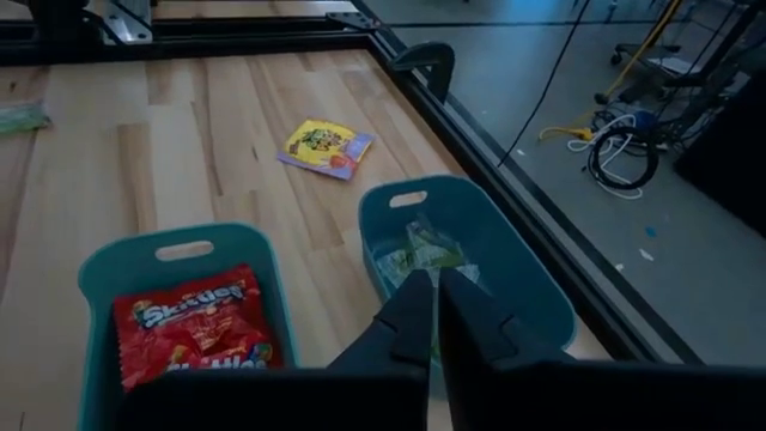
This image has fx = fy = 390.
fingertip distance (the teal bin at pixel (123,269))	21 cm
